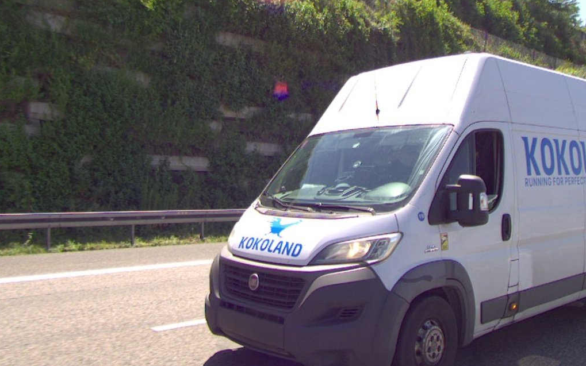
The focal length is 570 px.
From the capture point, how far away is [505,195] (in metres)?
4.74

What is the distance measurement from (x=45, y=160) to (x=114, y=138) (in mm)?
2024

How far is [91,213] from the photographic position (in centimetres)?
1269

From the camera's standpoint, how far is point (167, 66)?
17887 mm

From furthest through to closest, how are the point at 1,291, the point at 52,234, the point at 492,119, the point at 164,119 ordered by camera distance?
the point at 164,119 → the point at 52,234 → the point at 1,291 → the point at 492,119

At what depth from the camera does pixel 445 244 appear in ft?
14.1

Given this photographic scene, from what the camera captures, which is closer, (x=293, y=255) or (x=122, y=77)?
(x=293, y=255)

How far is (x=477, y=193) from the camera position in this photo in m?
4.51

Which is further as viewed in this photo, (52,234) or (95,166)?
(95,166)

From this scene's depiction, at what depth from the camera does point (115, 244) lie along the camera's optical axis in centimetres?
1292

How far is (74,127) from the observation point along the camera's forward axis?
15.5 m

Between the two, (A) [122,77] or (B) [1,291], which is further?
(A) [122,77]

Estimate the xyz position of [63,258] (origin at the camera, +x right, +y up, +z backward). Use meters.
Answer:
(-4.29, -1.36, -10.58)

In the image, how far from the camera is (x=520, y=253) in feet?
16.3

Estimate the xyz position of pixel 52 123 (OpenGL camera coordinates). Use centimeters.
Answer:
(-644, 152, -1515)

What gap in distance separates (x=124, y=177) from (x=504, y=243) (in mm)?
13228

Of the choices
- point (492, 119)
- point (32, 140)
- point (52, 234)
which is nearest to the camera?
point (492, 119)

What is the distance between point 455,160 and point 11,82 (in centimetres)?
1369

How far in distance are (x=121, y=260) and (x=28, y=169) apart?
19.3 ft

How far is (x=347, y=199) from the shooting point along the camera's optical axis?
5103 mm

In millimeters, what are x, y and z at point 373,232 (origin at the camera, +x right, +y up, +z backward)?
(615, -363, -4381)

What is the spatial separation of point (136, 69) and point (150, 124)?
5.70ft

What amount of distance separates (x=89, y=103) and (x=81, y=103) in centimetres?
21
